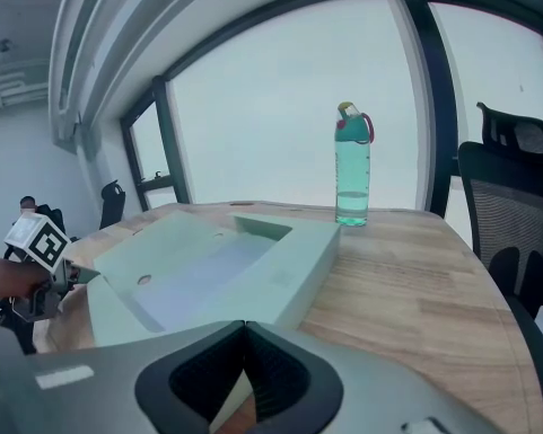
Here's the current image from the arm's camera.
### Checking: how far is the folder at (220, 263) from my camera right now?
roughly 10.5 inches

### Pixel (381, 242) or pixel (318, 268), which one's closer?
pixel (318, 268)

### For my depth test, please say which of pixel (300, 148) and pixel (388, 175) is the farther object.
pixel (300, 148)

